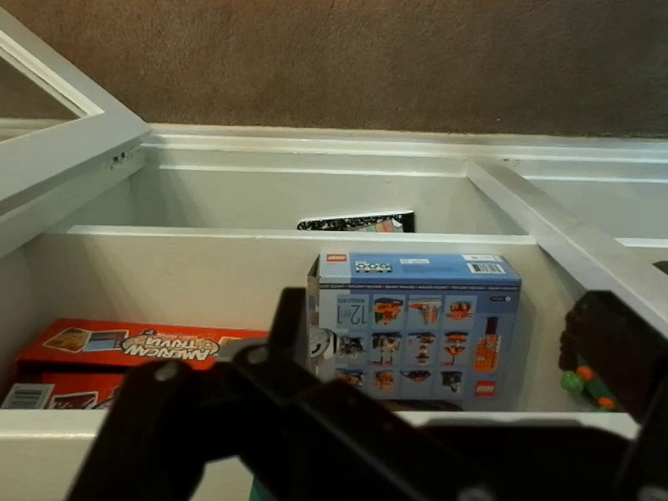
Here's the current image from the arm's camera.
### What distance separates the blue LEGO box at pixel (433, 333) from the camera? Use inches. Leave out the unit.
19.0

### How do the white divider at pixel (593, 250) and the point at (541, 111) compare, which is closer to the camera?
white divider at pixel (593, 250)

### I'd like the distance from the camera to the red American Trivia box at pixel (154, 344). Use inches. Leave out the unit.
20.1

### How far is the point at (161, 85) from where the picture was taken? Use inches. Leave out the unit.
33.6

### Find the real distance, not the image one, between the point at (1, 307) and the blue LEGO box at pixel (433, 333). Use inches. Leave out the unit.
15.8

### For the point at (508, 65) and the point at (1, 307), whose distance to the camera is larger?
point at (508, 65)

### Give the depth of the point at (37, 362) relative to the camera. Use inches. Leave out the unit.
18.8

